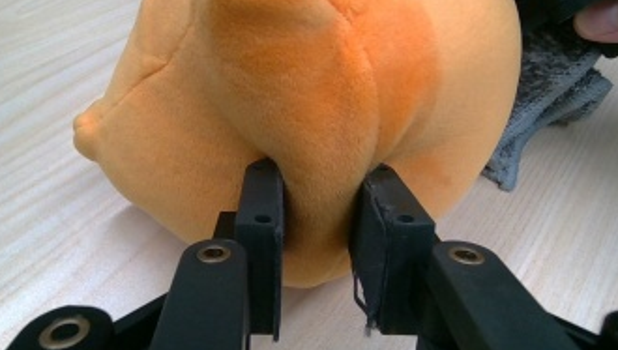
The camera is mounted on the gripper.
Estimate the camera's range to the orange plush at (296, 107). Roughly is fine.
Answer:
0.08 meters
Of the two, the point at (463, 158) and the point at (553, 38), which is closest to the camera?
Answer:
the point at (463, 158)
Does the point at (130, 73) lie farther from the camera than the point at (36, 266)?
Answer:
no
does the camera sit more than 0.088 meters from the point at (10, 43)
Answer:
yes
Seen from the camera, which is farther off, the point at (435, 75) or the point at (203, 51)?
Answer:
the point at (435, 75)
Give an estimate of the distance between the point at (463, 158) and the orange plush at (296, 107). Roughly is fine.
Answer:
0.05 meters
